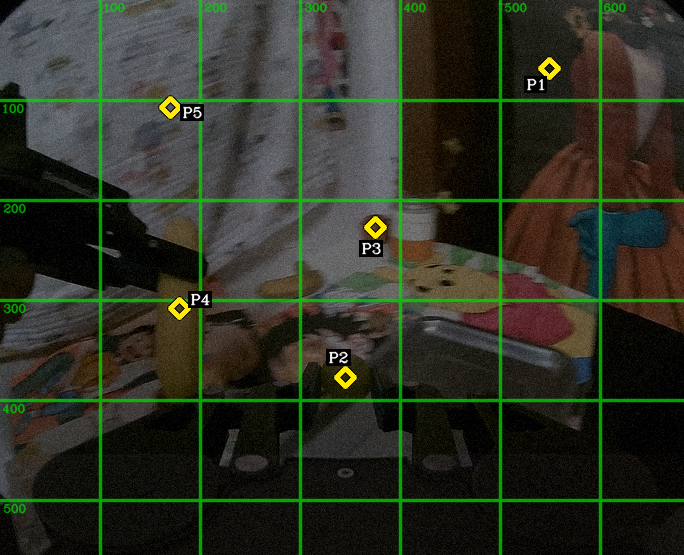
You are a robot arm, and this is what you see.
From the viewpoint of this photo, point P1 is 18.2 in away.
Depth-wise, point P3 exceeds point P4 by 17.6 in.
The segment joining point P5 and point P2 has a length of 15.3 in.
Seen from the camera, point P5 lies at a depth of 12.0 in.
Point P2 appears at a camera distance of 5.3 in.
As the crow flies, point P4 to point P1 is 31.7 in.
